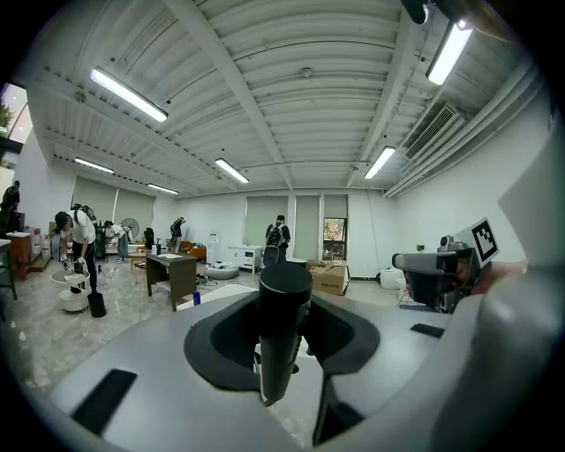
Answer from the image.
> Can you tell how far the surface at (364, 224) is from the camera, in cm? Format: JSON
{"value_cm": 358.2}
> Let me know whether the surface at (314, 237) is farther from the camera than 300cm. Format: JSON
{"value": true}
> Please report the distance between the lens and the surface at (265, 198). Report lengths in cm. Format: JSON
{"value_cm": 450.8}
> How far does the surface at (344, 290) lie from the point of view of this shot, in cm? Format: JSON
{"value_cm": 239.4}
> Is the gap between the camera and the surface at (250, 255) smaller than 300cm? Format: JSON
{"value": false}
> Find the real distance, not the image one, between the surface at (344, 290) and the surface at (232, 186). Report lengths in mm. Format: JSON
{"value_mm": 4304}
